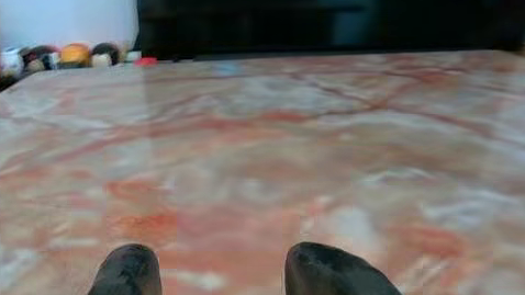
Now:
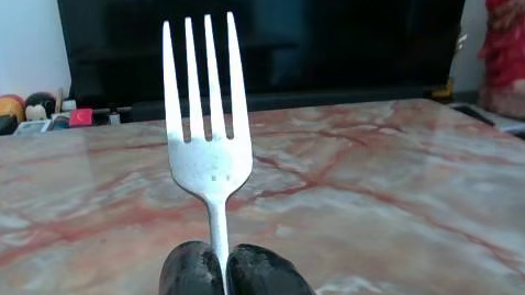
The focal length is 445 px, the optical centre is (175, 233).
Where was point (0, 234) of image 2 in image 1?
[88, 131]
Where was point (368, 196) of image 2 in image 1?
[429, 117]
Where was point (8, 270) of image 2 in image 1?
[99, 153]
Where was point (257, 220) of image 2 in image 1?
[321, 130]
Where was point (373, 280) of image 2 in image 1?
[429, 170]
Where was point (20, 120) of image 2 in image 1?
[87, 65]
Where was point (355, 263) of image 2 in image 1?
[412, 159]
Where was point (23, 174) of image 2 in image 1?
[102, 95]
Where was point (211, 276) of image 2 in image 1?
on the gripper
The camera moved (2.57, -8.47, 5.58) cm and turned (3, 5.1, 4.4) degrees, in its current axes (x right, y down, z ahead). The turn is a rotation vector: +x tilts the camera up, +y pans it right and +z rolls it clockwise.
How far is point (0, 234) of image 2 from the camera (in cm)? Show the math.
Same point in image 1: (88, 131)
Lens distortion: small
Without the rotation = (88, 131) rotated by (-3, -5.1, -4.4) degrees = (40, 162)
Parallax in y = 162 - 234 = -72 px
Pixels from centre = 162 - 233 = -71 px
Depth = (focal length * move down - pixels from centre * move ahead) / parallax = (445 * (-8.47) - (-71) * 5.58) / (-72) = (-3769.15 - (-396.18)) / (-72) = -3372.97 / (-72) = 46.8 cm
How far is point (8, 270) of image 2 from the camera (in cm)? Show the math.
Same point in image 1: (99, 153)
Lens distortion: small
Without the rotation = (99, 153) rotated by (-3, -5.1, -4.4) degrees = (53, 183)
Parallax in y = 183 - 270 = -87 px
Pixels from centre = 183 - 233 = -50 px
Depth = (focal length * move down - pixels from centre * move ahead) / parallax = (445 * (-8.47) - (-50) * 5.58) / (-87) = (-3769.15 - (-279)) / (-87) = -3490.15 / (-87) = 40.1 cm
